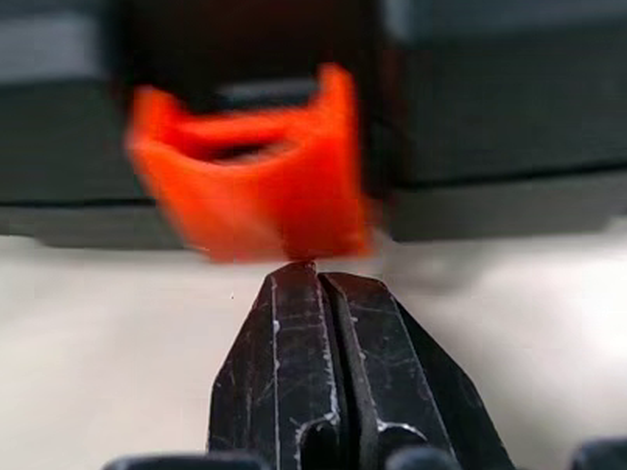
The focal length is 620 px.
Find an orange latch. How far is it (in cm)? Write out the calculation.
Location: (254, 184)
Opposite edges: (145, 181), (359, 158)
Size in pixels = √((359 − 145)² + (181 − 158)²) = 215 px
True size ≈ 2.9 cm
Distance from the camera = focal length × true size / size in pixels = 620 × 2.9 / 215 = 8.4 cm
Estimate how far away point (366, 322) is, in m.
0.088
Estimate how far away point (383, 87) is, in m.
0.079
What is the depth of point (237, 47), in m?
0.079
